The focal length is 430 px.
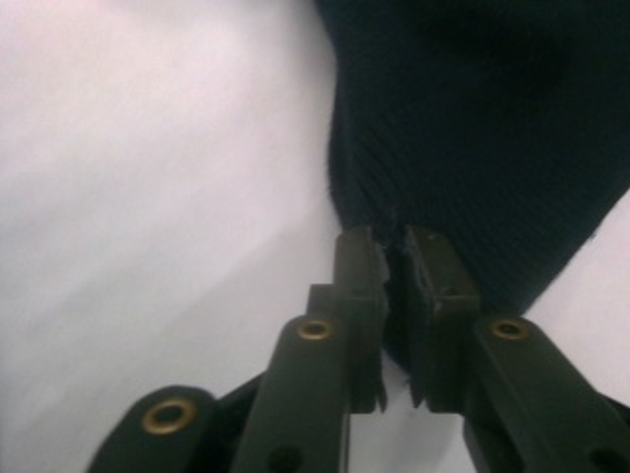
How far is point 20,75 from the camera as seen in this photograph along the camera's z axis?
0.16m

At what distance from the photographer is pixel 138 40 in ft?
0.57

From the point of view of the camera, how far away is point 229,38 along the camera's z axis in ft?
0.59

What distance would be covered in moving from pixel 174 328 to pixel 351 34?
0.12 m

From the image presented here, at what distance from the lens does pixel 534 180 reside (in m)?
0.16

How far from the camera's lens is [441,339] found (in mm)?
77

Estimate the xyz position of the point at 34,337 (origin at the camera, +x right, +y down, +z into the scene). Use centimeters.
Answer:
(-7.6, 2.8, 12.2)

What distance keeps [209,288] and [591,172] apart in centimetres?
14.9

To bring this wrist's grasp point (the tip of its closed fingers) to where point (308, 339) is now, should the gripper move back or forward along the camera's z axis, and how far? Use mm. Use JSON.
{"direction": "back", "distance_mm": 42}

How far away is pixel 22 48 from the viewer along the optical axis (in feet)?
0.55

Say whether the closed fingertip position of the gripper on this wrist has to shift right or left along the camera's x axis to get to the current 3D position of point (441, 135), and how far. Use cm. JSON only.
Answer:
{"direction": "right", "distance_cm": 2.7}

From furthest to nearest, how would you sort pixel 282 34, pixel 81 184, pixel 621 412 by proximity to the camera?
1. pixel 282 34
2. pixel 81 184
3. pixel 621 412

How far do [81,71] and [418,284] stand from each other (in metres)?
0.15

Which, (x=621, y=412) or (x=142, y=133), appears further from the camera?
(x=142, y=133)

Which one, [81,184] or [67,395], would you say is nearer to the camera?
[67,395]

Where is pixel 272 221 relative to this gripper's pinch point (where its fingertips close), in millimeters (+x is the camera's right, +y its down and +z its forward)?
(-32, -12, 29)

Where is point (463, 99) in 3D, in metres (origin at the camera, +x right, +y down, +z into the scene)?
(0.057, -0.053, 0.160)

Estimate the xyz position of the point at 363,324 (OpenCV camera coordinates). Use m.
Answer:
(0.009, 0.016, 0.078)

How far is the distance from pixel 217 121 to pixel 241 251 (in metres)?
0.05

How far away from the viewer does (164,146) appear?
15.3 cm

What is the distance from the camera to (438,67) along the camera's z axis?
0.528 ft

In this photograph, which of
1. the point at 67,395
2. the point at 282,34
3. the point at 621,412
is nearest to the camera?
the point at 621,412

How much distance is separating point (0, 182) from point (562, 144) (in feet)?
0.66

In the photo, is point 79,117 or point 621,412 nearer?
point 621,412

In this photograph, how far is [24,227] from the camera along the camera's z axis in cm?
13.6

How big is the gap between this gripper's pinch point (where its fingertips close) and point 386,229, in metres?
0.01

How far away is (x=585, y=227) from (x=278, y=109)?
12.4 centimetres
